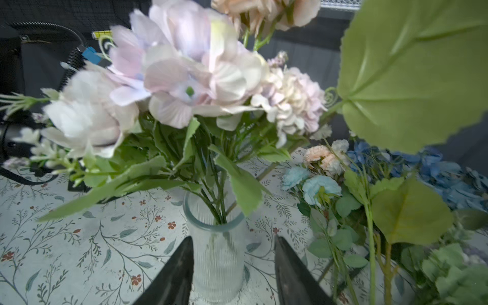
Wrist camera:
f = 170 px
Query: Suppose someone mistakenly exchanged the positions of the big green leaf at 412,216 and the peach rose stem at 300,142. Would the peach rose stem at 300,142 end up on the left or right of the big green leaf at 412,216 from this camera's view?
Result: right
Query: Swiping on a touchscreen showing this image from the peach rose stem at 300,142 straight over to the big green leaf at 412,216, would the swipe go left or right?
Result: right
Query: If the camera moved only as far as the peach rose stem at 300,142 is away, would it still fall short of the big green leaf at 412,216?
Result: yes
